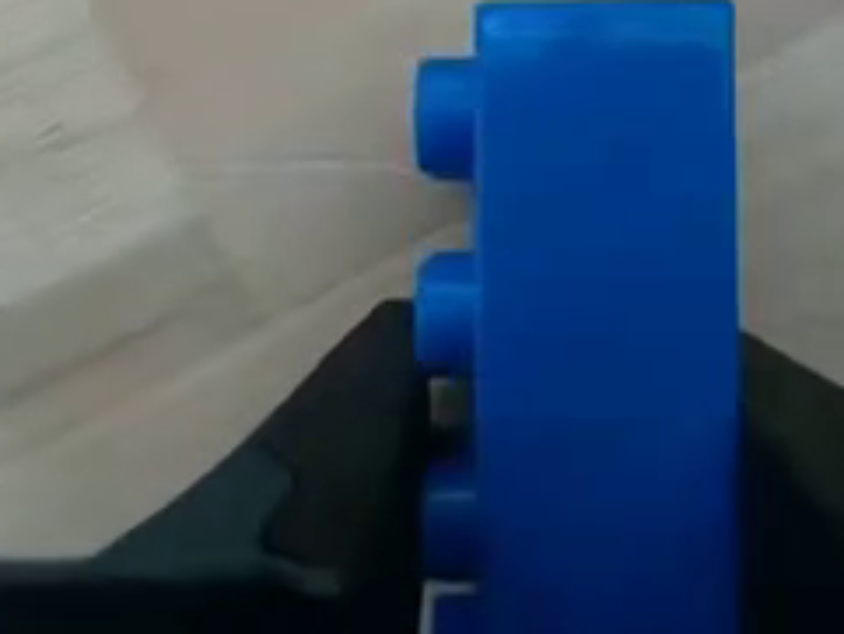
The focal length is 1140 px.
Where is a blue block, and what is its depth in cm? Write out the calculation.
Pixel: (583, 117)
Endpoints: (474, 390), (737, 390)
Apparent size = 737 - 474 = 263 px
Actual size ≈ 1.9 cm
Depth = focal length · actual size / apparent size = 1140 · 1.9 / 263 = 8.2 cm
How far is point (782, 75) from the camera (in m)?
0.115
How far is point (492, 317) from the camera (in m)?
0.084
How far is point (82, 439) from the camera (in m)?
0.116
